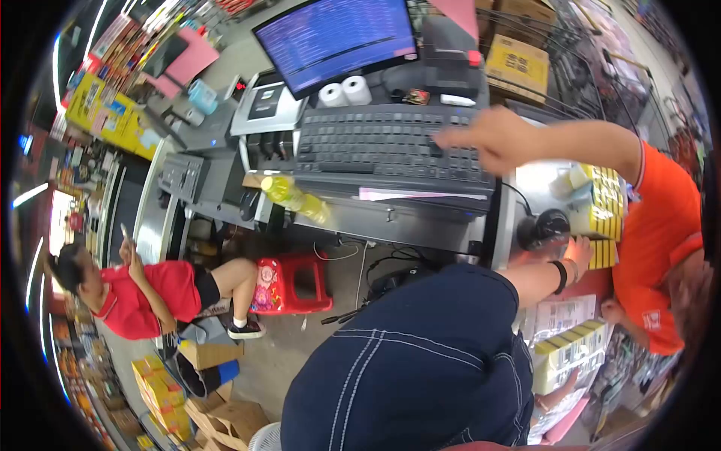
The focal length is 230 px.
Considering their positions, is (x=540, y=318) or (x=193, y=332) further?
(x=193, y=332)

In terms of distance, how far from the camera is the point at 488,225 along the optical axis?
1.834 ft

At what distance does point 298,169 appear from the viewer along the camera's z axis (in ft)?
1.481

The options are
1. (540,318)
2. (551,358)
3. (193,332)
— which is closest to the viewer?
(551,358)

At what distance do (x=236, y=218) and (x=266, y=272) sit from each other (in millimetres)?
445

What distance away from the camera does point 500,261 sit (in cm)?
50.9

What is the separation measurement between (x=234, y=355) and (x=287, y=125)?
1.841m

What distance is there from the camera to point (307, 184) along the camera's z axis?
1.573 ft

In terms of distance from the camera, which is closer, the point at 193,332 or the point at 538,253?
the point at 538,253

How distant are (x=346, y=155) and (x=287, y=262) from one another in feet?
3.413

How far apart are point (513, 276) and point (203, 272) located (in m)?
1.745

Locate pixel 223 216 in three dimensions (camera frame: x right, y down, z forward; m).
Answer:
(-0.512, 0.019, 0.702)

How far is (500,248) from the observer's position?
20.59 inches

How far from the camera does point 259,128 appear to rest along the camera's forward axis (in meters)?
0.533

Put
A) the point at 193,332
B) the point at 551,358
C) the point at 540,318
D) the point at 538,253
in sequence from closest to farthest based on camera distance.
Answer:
the point at 551,358 < the point at 540,318 < the point at 538,253 < the point at 193,332

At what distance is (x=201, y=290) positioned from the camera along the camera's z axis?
127.6 cm

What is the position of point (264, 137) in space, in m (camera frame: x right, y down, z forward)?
(-0.287, -0.203, 0.573)

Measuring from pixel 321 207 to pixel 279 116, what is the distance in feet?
0.958

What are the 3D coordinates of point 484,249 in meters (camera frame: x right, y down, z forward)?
(0.313, 0.102, 0.558)

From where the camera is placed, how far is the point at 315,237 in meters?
1.328

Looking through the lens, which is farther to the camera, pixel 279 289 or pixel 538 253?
pixel 279 289

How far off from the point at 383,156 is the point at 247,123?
16.22 inches

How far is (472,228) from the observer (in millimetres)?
530
